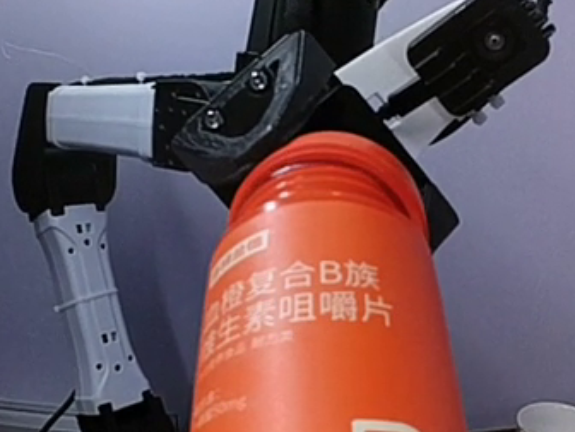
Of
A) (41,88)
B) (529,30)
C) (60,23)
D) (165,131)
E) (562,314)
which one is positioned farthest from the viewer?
(562,314)

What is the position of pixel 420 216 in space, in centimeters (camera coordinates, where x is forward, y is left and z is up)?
(12.9, -3.0, 0.0)

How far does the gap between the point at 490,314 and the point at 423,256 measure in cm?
74.0

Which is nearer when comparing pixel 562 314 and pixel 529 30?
pixel 529 30

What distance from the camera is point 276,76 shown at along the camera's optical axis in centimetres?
19.7

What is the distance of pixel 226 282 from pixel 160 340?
26.55 inches

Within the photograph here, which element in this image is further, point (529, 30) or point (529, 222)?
point (529, 222)

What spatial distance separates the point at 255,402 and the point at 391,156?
70 mm

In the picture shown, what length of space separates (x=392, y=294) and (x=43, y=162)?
469 mm

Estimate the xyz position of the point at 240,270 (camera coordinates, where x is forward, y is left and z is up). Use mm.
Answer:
(107, 9, -10)

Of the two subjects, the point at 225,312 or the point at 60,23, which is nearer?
the point at 225,312

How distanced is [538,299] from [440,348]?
789 millimetres

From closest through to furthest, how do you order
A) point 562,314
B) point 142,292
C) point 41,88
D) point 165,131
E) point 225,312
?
point 225,312
point 165,131
point 41,88
point 142,292
point 562,314

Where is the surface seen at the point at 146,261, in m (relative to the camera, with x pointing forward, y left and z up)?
(0.725, 0.180, -0.058)

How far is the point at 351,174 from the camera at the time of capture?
122 mm

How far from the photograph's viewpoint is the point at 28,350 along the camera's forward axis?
28.44 inches

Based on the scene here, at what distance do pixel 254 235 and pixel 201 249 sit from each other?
24.73 inches

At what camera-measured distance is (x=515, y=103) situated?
73.5 centimetres

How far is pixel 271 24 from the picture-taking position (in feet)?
0.981

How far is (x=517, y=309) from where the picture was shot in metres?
0.799

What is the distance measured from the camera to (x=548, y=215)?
30.60 inches

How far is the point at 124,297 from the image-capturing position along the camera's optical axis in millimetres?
729

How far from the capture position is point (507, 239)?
0.775 meters
